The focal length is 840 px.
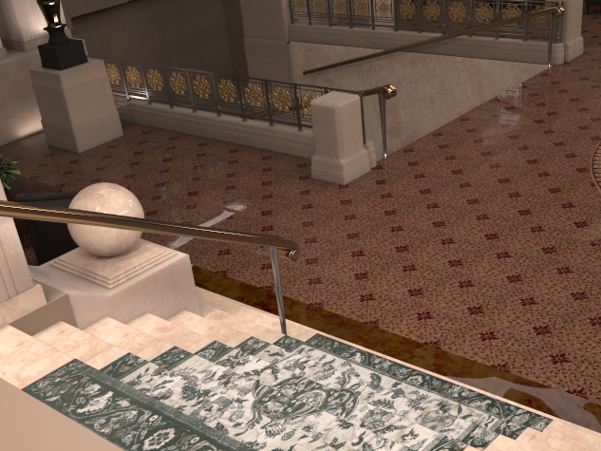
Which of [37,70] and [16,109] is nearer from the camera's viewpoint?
[37,70]

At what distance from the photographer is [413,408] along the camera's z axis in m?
4.44

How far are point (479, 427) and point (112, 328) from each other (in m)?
2.29

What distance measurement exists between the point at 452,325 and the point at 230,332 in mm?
1682

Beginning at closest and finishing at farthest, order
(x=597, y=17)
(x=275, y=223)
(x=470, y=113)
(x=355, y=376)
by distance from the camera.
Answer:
(x=355, y=376) → (x=275, y=223) → (x=470, y=113) → (x=597, y=17)

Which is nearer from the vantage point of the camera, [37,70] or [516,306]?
[516,306]

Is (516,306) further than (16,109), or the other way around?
(16,109)

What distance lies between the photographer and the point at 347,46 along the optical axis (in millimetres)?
14101

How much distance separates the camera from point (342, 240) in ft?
24.7

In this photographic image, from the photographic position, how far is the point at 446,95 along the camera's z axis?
517 inches

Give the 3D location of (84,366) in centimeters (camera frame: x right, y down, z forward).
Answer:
(-110, 72, 423)

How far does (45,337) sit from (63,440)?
1266 millimetres

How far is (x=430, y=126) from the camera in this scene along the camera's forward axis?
44.5 feet

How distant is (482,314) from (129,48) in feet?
55.8

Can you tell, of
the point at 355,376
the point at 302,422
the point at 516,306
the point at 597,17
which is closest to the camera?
the point at 302,422

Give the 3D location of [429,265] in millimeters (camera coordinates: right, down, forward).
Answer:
(1063, 330, 6907)

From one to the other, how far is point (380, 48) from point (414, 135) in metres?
1.44

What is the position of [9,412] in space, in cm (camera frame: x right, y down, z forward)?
(-140, 89, 393)

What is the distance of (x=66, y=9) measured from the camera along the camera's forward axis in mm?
19218

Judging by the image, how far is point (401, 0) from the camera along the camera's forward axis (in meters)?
17.0

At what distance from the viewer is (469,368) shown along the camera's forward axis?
18.0 feet

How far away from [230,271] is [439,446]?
141 inches

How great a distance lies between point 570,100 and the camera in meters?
10.4
